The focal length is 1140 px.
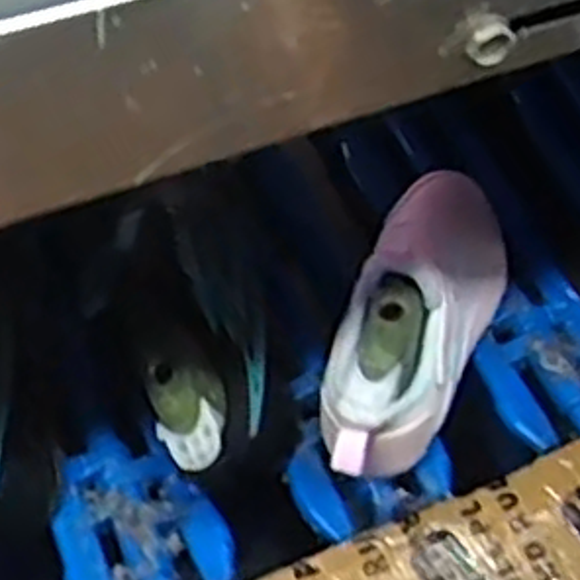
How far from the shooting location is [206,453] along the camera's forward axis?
2.018ft

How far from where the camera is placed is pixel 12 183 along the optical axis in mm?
352

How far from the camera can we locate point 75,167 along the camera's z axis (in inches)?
14.00

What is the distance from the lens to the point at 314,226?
2.570 feet

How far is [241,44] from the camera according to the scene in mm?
340

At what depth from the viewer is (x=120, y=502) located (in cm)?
65.8

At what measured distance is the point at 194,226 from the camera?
711 mm

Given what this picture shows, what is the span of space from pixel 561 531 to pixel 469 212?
0.760 ft

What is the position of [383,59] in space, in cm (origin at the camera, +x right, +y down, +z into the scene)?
(3.0, -7.4, 37.1)

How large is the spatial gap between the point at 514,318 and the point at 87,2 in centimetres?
48.2

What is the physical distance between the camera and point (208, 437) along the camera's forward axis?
617mm

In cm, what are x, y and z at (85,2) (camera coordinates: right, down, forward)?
(-5.4, -7.5, 30.8)

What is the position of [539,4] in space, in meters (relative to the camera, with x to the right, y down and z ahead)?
(0.083, -0.094, 0.379)

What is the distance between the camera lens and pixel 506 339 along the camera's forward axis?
730 mm
